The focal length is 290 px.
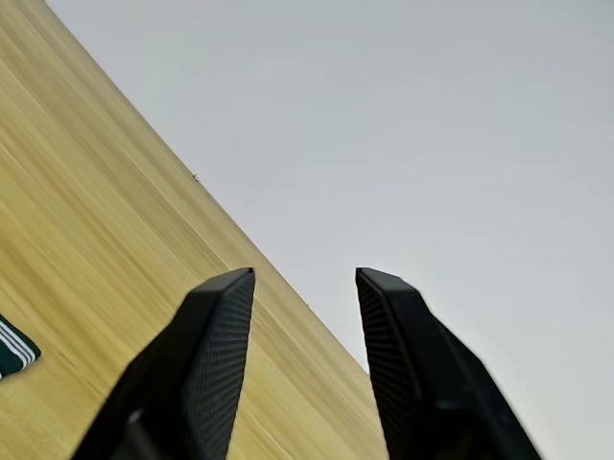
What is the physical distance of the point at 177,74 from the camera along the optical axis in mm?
672

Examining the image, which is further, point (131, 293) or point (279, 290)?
point (279, 290)

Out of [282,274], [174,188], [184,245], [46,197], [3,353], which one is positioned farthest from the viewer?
[282,274]

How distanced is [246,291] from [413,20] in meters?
0.72

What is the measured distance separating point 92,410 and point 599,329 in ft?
3.02

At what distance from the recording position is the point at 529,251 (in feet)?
2.12

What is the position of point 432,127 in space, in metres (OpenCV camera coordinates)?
(0.268, -0.258, 0.628)

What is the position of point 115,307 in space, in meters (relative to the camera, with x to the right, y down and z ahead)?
(-0.184, 0.057, 0.281)

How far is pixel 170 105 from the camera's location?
688mm

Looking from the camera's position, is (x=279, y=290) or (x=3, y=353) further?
(x=279, y=290)

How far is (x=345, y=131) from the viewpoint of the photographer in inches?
25.65

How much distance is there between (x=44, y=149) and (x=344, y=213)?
528 millimetres

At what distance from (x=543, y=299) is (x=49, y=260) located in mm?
866

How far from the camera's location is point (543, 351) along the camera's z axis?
673mm

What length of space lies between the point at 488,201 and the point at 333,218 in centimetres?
34.1

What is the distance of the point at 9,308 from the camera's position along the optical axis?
0.21m

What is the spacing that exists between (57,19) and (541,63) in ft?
3.51

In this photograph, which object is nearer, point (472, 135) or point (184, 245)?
point (184, 245)

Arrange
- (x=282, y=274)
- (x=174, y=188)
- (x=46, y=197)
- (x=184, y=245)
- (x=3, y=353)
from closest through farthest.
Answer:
(x=3, y=353), (x=46, y=197), (x=184, y=245), (x=174, y=188), (x=282, y=274)

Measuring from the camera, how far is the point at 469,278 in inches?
26.47

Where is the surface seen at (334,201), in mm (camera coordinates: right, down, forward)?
(63, -108, 683)

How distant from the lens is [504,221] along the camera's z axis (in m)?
0.64

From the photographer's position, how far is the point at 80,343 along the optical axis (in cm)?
23.1
